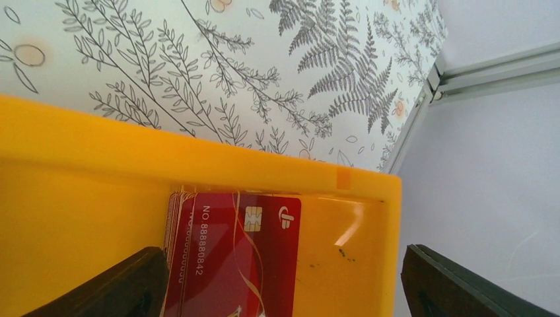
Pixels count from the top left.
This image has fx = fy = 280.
Prompt: What distance separates the spot at column 333, row 101 from the camera?
Response: 8.0 inches.

Prompt: Depth reading at the red card located at column 238, row 263?
Response: 4.7 inches.

Prompt: Given the spot at column 533, row 33 and the spot at column 208, row 129, return the one farther from the camera.
Response: The spot at column 533, row 33.

